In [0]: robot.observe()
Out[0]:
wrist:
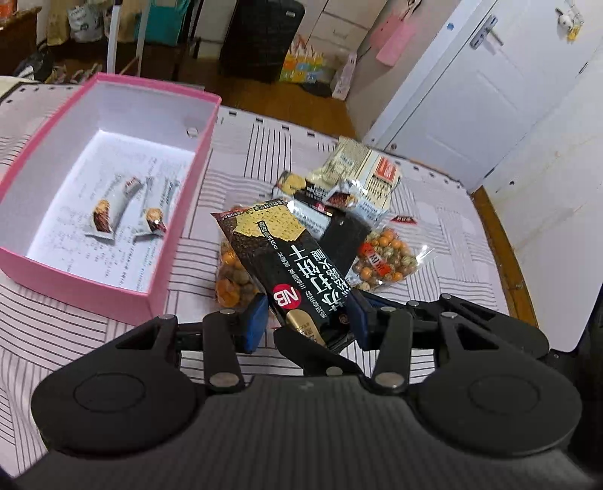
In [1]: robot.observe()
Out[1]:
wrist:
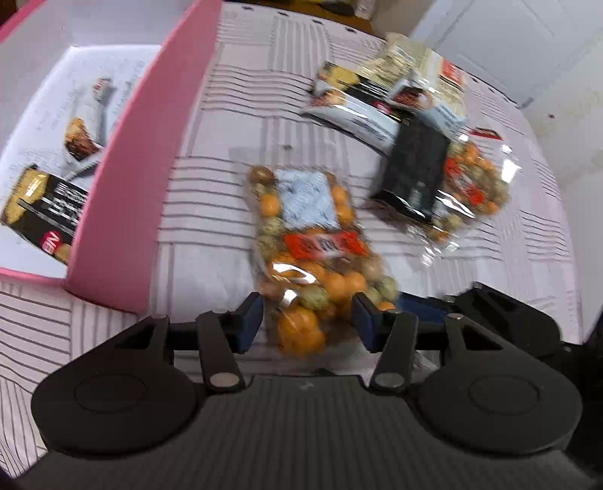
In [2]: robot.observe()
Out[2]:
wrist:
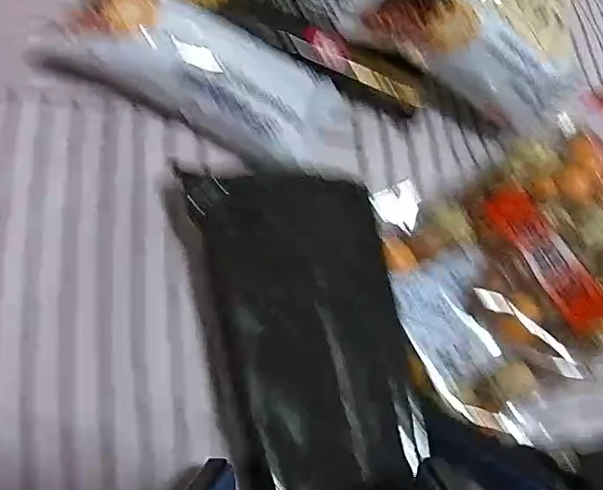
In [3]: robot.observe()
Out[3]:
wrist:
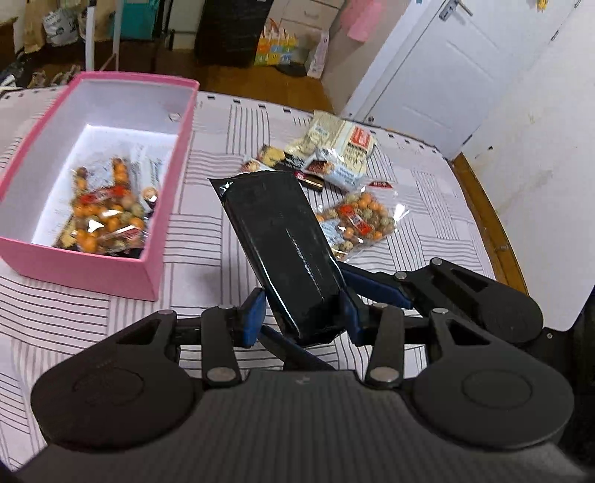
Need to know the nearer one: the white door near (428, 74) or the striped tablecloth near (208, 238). striped tablecloth
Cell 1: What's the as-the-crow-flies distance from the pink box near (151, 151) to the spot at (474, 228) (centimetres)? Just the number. 29.4
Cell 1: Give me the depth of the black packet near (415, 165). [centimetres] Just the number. 22.9
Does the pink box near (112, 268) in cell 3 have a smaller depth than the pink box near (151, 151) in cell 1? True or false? False
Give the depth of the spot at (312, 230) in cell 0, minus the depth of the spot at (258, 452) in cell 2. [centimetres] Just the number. 23.8
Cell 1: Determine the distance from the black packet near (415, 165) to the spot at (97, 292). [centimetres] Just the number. 24.1
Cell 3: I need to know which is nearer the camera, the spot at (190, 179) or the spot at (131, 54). spot at (190, 179)
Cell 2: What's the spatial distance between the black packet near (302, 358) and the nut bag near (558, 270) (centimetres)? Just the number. 10.3
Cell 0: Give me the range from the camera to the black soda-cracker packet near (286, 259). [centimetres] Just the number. 16.8
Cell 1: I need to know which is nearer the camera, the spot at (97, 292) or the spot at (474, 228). spot at (97, 292)
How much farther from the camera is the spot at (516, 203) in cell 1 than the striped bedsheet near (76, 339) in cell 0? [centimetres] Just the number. 10.1
